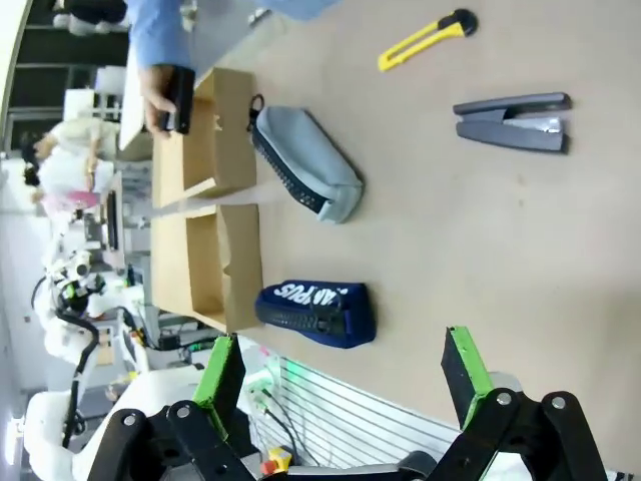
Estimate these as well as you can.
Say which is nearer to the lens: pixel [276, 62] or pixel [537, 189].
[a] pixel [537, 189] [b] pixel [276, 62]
a
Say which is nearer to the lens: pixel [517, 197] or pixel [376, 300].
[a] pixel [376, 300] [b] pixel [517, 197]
b
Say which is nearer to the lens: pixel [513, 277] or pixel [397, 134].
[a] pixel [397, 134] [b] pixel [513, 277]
b
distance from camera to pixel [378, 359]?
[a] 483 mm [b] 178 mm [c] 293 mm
a
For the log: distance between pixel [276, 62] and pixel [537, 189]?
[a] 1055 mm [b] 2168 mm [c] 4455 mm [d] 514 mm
d
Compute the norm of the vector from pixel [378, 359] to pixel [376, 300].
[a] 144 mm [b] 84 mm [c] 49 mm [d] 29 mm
b
